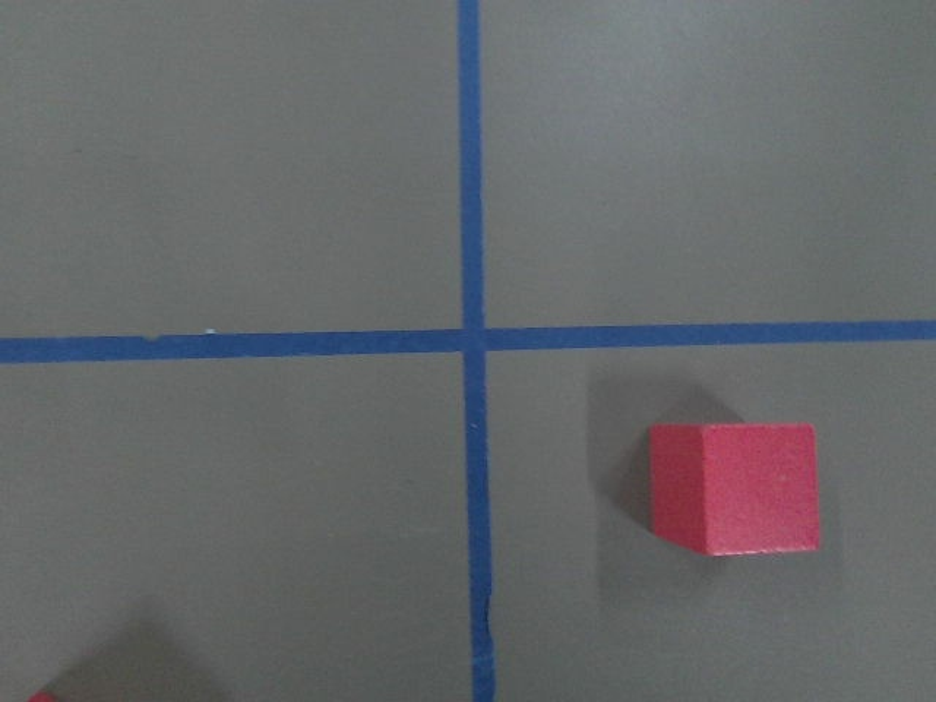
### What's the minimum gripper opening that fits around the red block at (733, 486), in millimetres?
67 millimetres

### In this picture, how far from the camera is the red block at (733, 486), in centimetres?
26.9 centimetres

